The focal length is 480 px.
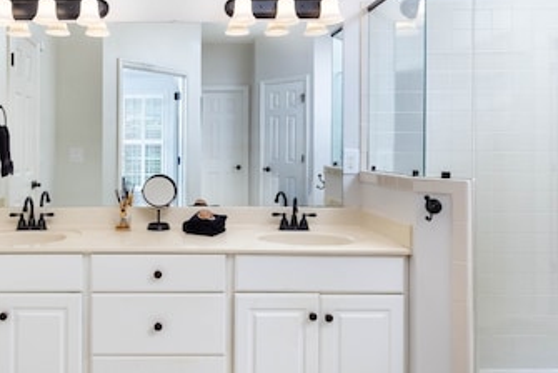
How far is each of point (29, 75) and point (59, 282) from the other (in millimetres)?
1139

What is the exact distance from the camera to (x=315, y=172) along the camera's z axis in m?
2.65

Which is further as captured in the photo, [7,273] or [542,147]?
[542,147]

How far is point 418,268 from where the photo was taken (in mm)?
2139

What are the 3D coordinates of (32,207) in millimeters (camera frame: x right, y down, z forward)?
(-1273, 108, 2386)

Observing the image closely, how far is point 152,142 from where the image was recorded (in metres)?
2.51

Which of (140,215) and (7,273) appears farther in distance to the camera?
(140,215)

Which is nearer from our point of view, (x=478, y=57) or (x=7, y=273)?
(x=7, y=273)

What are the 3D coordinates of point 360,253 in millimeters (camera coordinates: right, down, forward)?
(330, 276, 2115)

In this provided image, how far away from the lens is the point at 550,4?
2348 mm

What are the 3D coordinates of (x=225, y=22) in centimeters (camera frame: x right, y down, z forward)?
(-29, -88, 251)

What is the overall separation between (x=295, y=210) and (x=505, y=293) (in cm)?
101

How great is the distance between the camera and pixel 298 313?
2.11 meters

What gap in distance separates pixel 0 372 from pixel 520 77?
8.58ft

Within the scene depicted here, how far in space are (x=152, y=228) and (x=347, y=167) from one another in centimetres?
107

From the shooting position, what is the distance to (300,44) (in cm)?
258

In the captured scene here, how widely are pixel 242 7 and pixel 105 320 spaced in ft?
5.28

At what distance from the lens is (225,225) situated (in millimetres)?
2467

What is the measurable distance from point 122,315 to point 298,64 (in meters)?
1.54

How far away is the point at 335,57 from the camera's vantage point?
103 inches

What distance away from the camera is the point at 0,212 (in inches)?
93.7
